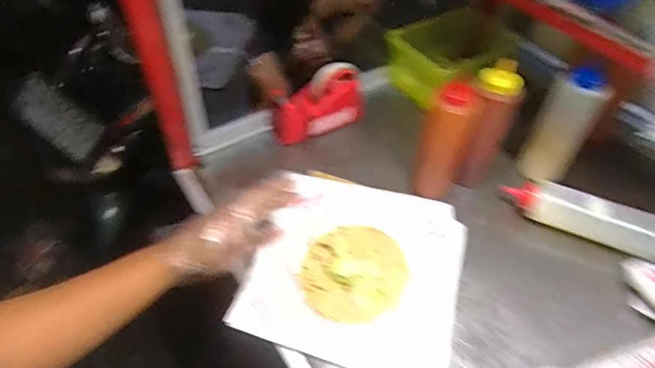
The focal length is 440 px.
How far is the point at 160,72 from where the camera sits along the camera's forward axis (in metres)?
0.62

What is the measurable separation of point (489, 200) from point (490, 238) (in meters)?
0.08

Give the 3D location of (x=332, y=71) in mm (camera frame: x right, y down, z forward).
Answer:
(8, -190, 748)

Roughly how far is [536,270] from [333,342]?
0.976 feet

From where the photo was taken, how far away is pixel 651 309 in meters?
0.56

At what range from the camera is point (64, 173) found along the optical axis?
1.24 meters

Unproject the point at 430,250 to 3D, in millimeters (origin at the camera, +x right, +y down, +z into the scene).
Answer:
(144, 94, 621)

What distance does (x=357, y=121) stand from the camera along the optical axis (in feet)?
2.61

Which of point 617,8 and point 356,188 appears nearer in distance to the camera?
point 617,8

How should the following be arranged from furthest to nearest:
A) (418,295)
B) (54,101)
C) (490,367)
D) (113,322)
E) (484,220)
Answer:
(54,101) → (484,220) → (418,295) → (490,367) → (113,322)

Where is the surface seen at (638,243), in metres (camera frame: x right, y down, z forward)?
(0.408, 0.078, 0.585)

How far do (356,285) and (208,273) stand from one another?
190 millimetres

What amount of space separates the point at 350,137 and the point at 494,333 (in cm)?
39.9

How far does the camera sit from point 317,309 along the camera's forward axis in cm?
55.9

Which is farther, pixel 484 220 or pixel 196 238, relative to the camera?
pixel 484 220

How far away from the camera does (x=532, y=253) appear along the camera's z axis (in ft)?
2.06

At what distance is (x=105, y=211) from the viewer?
1.35 m

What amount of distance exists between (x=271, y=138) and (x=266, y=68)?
56.3 centimetres

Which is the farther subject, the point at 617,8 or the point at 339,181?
the point at 339,181

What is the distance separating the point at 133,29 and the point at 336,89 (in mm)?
330

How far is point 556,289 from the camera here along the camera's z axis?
0.59 m

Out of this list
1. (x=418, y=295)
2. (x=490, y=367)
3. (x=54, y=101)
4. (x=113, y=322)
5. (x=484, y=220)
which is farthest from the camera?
(x=54, y=101)

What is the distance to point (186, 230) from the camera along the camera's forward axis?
501mm
